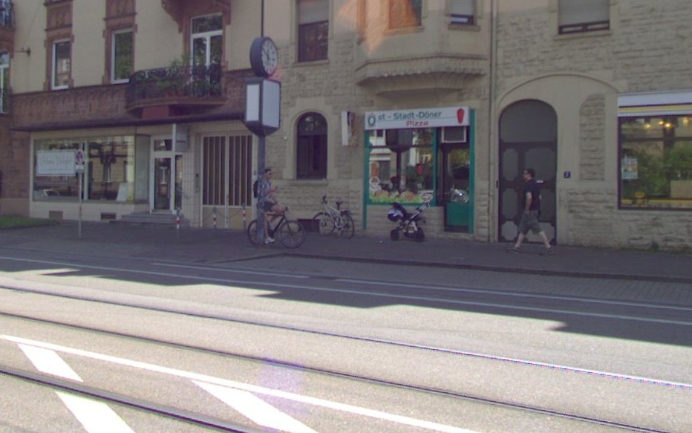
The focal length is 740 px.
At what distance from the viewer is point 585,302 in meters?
12.2

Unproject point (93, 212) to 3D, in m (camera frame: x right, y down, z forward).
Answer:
(-9.45, -0.10, 26.87)

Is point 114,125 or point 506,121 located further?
point 114,125

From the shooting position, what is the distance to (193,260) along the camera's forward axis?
56.4 ft

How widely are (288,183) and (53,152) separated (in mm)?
16665

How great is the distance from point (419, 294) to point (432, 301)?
2.97 feet

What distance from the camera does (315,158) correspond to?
25591 mm

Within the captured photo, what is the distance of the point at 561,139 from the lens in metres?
19.0

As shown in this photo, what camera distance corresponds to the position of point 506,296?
41.2ft

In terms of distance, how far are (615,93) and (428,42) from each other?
456 cm

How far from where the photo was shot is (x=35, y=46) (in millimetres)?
28459

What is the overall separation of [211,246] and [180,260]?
2204 millimetres

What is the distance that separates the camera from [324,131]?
26.0m

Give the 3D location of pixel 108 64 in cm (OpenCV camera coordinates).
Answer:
(-888, -552, 2655)

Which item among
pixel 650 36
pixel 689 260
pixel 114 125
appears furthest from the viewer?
pixel 114 125

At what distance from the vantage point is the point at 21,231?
2327 cm

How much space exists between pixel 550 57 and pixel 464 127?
2641mm

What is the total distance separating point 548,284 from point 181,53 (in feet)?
51.1

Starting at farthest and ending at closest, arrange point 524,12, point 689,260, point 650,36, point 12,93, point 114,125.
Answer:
1. point 12,93
2. point 114,125
3. point 524,12
4. point 650,36
5. point 689,260

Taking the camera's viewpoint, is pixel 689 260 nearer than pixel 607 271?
No

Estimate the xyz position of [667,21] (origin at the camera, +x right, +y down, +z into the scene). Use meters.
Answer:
(7.27, -4.35, 17.89)

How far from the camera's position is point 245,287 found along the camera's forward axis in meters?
12.4

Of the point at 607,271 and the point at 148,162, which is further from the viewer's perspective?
the point at 148,162
